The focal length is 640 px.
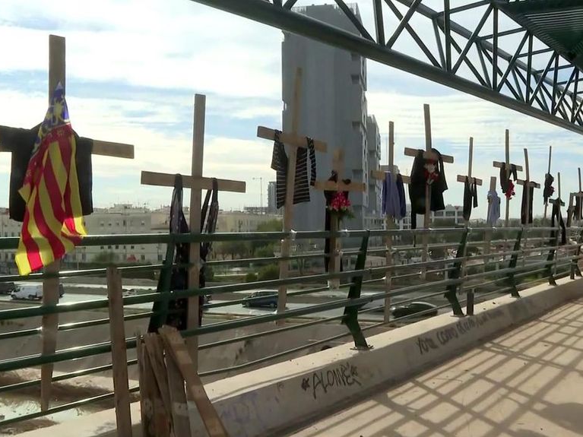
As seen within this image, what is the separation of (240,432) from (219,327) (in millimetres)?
727

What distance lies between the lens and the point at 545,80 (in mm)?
13539

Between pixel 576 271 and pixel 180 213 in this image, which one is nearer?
pixel 180 213

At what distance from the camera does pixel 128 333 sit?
15835mm

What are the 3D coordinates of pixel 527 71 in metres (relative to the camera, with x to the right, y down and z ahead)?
(4.10, -2.56, 11.19)

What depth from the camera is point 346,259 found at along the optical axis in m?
12.5

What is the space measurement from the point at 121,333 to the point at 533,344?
232 inches

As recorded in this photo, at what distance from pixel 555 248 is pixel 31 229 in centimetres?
1025

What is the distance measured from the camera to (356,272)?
5.90m

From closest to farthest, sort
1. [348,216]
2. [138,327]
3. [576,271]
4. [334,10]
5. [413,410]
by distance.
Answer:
[138,327]
[413,410]
[348,216]
[576,271]
[334,10]

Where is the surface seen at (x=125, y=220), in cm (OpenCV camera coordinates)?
(-183, 2, 704)

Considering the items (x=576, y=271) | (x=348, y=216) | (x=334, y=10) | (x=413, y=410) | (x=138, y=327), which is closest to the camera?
(x=138, y=327)

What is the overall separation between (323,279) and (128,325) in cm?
903

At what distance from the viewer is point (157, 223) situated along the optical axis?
20.3ft

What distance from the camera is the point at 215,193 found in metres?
5.38

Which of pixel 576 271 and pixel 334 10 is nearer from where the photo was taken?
pixel 576 271

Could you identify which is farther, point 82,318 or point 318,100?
point 318,100

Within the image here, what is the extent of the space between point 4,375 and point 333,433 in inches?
596

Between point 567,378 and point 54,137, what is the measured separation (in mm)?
5186

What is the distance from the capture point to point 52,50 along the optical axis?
4067 millimetres

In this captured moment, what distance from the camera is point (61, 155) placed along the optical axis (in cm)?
386

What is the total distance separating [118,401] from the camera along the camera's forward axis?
355 centimetres

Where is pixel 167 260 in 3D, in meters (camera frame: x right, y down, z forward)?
(-0.81, 0.27, 4.20)
